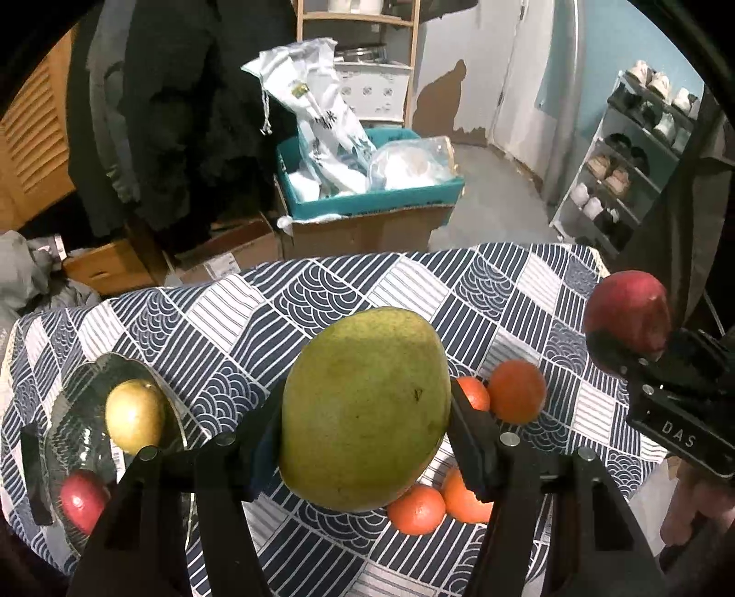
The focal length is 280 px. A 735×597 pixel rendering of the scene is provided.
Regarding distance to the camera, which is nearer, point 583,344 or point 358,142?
point 583,344

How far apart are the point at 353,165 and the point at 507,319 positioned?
39.9 centimetres

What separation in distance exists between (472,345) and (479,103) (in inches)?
69.55

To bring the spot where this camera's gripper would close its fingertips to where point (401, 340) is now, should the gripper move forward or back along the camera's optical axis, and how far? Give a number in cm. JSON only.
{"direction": "back", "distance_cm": 4.4}

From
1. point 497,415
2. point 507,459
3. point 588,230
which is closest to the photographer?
point 507,459

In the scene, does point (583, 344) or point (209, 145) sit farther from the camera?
point (209, 145)

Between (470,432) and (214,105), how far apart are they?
61.3 cm

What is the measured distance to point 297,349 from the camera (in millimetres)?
267

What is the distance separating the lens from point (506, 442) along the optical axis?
0.226ft

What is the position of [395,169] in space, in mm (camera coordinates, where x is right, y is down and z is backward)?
(60, -279, -510)

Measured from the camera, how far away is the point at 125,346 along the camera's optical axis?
0.813ft

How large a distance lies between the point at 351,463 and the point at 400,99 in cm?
78.7

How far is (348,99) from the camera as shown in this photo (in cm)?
55.6

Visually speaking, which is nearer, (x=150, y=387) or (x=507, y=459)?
(x=507, y=459)

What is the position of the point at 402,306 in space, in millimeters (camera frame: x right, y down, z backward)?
(41, -4, -313)

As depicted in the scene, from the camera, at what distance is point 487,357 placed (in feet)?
0.973

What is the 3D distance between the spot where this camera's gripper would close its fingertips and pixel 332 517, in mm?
146

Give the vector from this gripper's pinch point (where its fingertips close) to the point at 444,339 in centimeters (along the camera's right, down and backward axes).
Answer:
(8.8, -0.1, -17.3)

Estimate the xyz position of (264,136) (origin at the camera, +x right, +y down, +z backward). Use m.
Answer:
(-0.199, -0.340, -0.453)

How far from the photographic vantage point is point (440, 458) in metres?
0.231

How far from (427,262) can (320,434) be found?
28.4cm

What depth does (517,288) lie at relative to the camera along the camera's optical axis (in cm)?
34.6

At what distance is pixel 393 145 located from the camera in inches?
18.89

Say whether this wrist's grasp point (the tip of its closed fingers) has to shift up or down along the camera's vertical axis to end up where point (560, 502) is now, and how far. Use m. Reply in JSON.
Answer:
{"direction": "down", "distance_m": 0.020}

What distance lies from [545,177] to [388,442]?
1.664 meters

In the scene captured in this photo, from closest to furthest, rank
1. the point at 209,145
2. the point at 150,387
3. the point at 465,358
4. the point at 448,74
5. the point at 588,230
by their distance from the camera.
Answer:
the point at 150,387 → the point at 465,358 → the point at 209,145 → the point at 588,230 → the point at 448,74

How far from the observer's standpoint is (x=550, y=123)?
1.105 m
